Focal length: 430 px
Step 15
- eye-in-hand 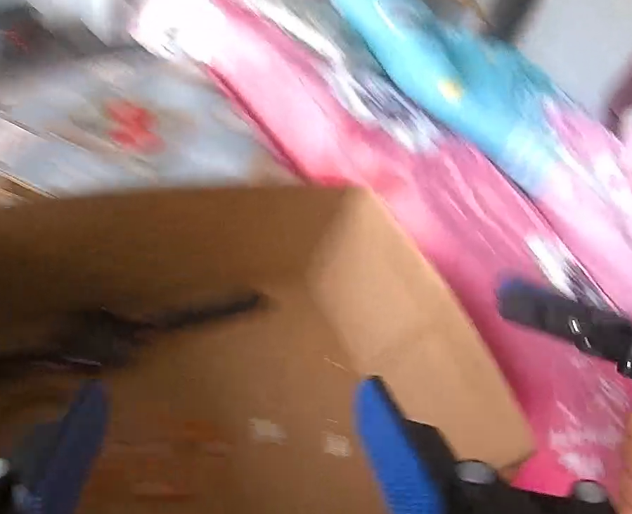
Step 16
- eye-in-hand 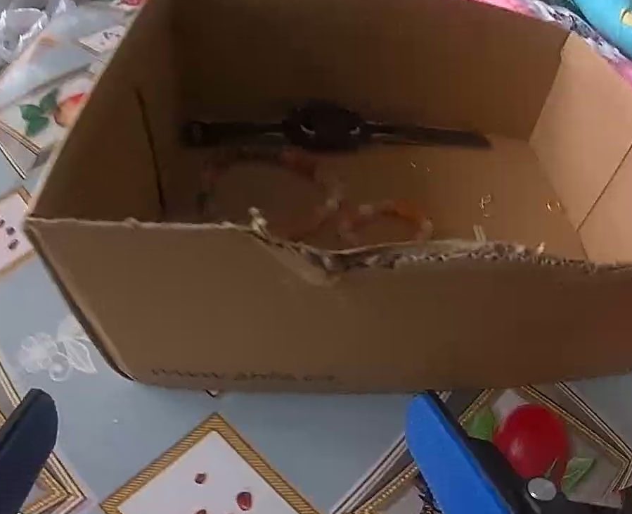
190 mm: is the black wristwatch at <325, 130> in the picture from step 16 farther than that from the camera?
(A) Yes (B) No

(A) Yes

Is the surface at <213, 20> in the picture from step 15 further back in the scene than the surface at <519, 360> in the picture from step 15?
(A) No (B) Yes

(B) Yes

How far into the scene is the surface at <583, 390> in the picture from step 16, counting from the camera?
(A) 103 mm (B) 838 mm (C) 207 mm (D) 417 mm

(C) 207 mm

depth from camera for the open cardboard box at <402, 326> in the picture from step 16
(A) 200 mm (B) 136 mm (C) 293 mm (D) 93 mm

(B) 136 mm

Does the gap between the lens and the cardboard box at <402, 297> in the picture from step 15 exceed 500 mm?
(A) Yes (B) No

(B) No

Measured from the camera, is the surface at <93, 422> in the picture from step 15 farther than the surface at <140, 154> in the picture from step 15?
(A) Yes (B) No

(B) No

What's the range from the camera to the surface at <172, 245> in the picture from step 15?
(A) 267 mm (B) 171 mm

(A) 267 mm

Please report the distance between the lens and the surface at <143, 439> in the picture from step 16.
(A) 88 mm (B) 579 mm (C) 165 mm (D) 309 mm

(C) 165 mm

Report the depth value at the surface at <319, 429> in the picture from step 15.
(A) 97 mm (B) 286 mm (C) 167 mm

(B) 286 mm

